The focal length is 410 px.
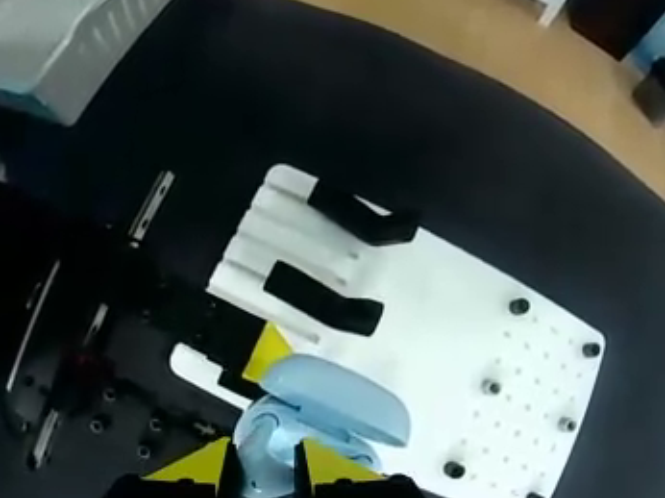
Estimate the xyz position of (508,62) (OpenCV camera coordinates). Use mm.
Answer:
(684, -723, 1341)

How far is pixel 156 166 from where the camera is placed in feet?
0.91

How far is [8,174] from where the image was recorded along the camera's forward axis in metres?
0.26

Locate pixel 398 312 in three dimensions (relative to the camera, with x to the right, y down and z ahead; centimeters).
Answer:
(4.3, 4.0, 26.1)

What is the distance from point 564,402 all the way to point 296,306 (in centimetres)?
21.7

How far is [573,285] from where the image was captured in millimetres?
291

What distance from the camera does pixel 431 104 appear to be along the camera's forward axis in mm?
320

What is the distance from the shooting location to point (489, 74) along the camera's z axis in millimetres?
1307

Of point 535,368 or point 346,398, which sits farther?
point 535,368

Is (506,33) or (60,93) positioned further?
(506,33)

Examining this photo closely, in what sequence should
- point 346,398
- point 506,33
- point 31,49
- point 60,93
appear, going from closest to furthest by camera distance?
point 346,398 → point 60,93 → point 31,49 → point 506,33

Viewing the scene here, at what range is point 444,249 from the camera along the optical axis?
27.7cm

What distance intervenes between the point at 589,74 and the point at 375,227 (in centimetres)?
178.2

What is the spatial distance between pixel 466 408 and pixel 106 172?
1.015 feet

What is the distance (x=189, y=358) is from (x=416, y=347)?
146 millimetres

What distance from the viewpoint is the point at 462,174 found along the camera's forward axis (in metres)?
0.30

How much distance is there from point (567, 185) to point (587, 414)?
0.633 ft

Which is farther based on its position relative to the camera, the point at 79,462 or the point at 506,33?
the point at 506,33

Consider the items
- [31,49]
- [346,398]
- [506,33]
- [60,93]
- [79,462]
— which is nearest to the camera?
[346,398]

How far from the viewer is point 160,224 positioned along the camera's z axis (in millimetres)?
264

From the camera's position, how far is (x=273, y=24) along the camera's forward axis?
329mm

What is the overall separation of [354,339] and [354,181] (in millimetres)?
111

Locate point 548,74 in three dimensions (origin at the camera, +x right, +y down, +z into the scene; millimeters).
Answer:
(875, -715, 1357)
